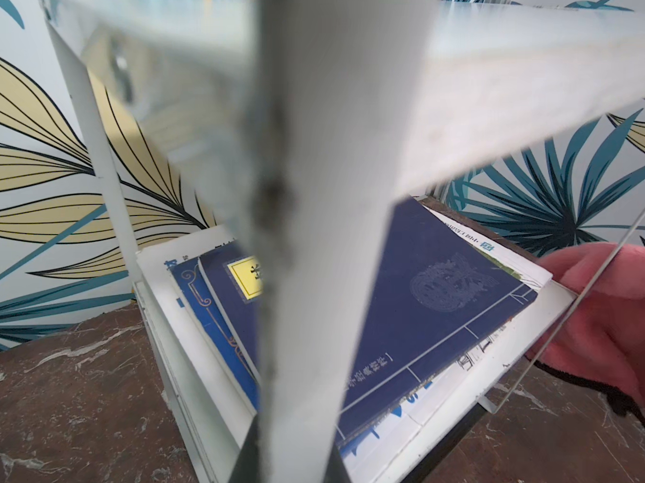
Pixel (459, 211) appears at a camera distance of 82.2 centimeters.
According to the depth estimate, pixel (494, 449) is 35.9 centimeters from the camera.
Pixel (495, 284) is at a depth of 23.0 centimeters.
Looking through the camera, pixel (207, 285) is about 21.0 centimeters away.
